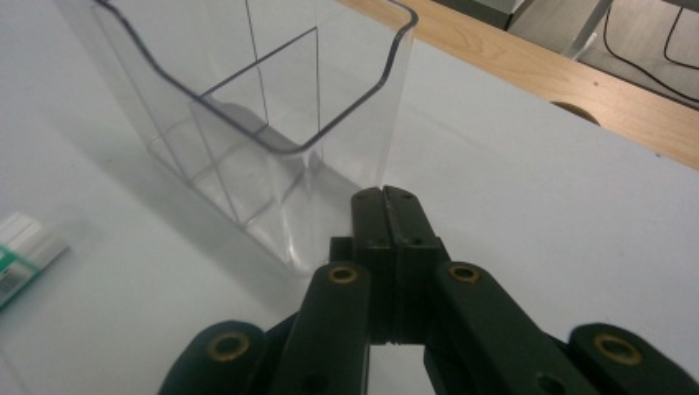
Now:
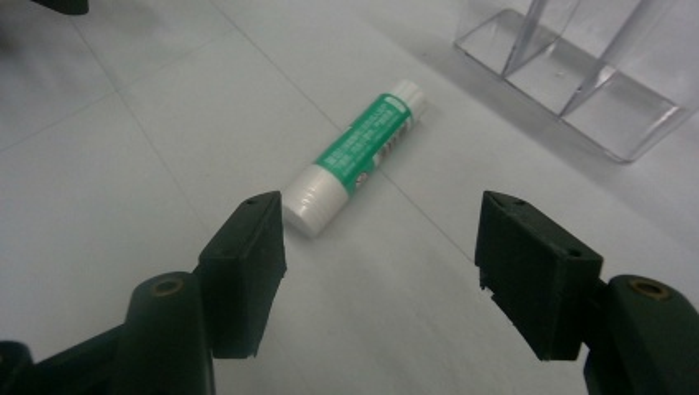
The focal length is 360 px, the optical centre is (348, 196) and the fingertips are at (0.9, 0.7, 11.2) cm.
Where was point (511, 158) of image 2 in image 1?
[175, 288]
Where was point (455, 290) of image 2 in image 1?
out of view
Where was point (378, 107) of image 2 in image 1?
out of view
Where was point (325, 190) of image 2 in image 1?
out of view
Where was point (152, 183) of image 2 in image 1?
out of view
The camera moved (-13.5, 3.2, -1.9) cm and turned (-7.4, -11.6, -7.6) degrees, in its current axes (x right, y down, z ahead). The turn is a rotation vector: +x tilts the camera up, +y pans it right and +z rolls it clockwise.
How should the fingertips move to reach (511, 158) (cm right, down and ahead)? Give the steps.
Match in image 1: (175, 288)
Lens distortion: small
With the camera's turn undone = (175, 288) rotated by (7.4, 11.6, 7.6) degrees = (254, 218)
Shift in x = 254 - 511 = -257 px
Pixels from centre = 254 - 348 = -94 px
Depth = (focal length * move right - pixels from centre * move ahead) / shift = (360 * (-13.5) - (-94) * (-1.9)) / (-257) = (-4860 - 178.6) / (-257) = -5038.6 / (-257) = 19.6 cm
Right of the camera = (x - centre x) * depth / focal length = (511 - 348) * 19.6 / 360 = 8.9 cm
Down from the camera = (y - centre y) * depth / focal length = (158 - 196) * 19.6 / 360 = -2.1 cm
From the fingertips = (right, down, depth) - fingertips = (8.9, -2.1, 19.6) - (0.9, 0.7, 11.2) = (8.0, -2.8, 8.4) cm
Between the fingers? no
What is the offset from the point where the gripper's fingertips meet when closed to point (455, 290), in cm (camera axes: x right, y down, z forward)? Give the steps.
Match in image 1: out of view, so can't triangulate
Depth by eye: about 16.4 cm
Right of the camera = (x - centre x) * depth / focal length = (455 - 348) * 16.4 / 360 = 4.9 cm
Down from the camera = (y - centre y) * depth / focal length = (290 - 196) * 16.4 / 360 = 4.3 cm
From the fingertips = (right, down, depth) - fingertips = (4.9, 4.3, 16.4) - (0.9, 0.7, 11.2) = (4.0, 3.6, 5.2) cm
Between the fingers? no
